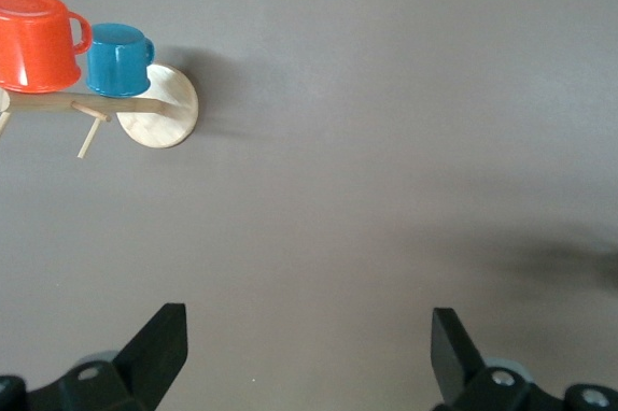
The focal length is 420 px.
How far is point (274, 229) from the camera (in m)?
0.669
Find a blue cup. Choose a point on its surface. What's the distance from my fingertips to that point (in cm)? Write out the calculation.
Where the fingertips would meet: pixel (309, 331), depth ≈ 16.4 cm
Blue cup: pixel (121, 53), depth ≈ 49.5 cm
Ahead = object depth - fingertip depth = 49.5 - 16.4 = 33.1 cm
Right of the fingertips ≈ -24.6 cm
Down from the fingertips ≈ -20.6 cm
Distance = √(ahead² + right² + down²) = √(33.1² + (-24.6)² + (-20.6)²) = 46.1 cm
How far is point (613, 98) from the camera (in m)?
0.603
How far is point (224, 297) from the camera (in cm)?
69.2
